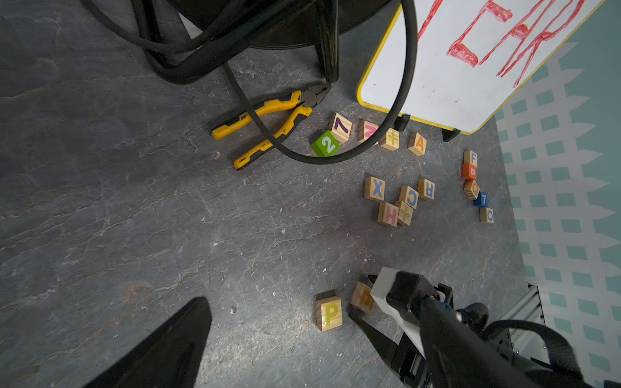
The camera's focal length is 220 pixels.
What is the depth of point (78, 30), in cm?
19.5
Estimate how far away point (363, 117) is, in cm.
35.4
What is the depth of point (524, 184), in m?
0.59
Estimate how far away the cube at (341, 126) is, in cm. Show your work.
Physical span: about 3.4 cm
Edge pixels: (337, 140), (344, 117)
Apparent span = sqrt((344 - 337)^2 + (140 - 117)^2) = 24 px
Distance from the camera = focal length * physical span / apparent span = 220 * 3.4 / 24 = 31.2 cm
